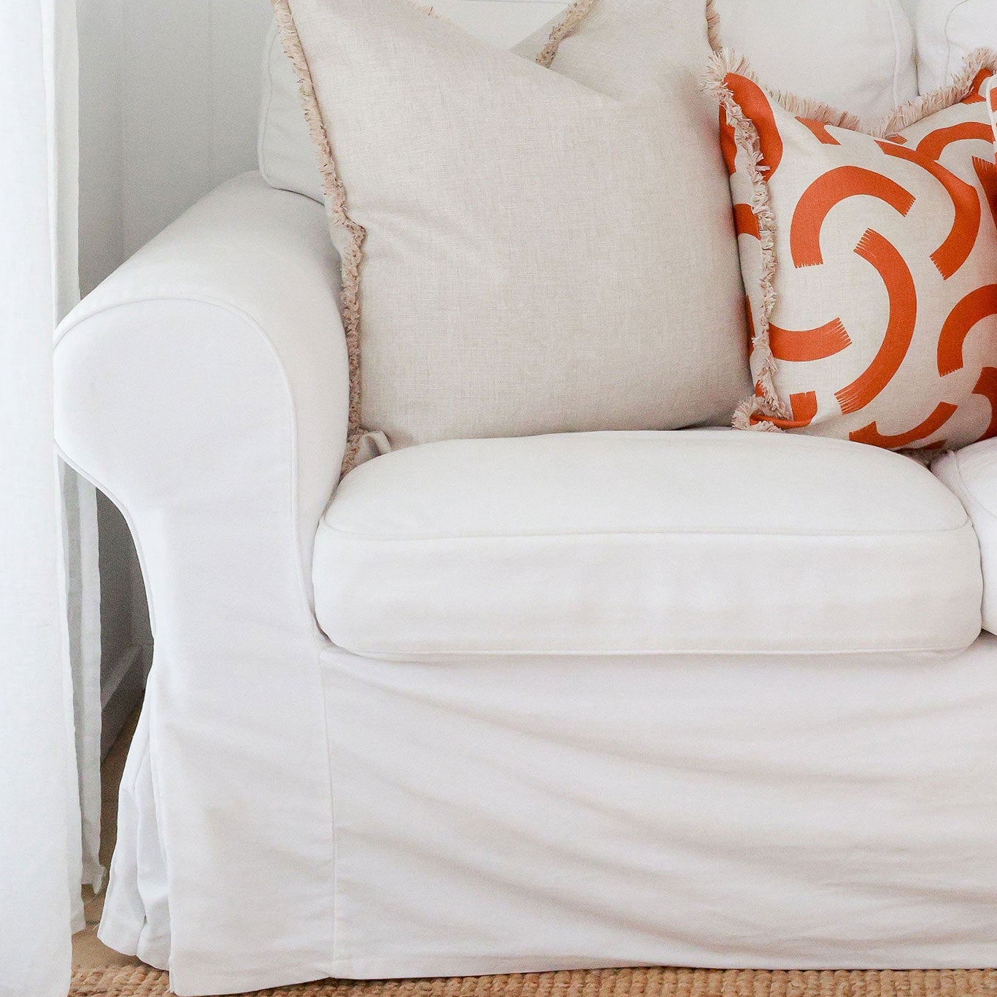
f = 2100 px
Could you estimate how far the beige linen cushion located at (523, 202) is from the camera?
Approx. 190.1 cm

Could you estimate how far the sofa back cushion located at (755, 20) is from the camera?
Approx. 223.9 cm

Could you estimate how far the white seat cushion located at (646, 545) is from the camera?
Approx. 170.0 cm

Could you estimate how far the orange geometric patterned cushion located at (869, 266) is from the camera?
Approx. 194.9 cm

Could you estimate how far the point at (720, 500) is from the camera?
Approx. 172.4 cm

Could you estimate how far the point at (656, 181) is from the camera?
Approx. 195.4 cm

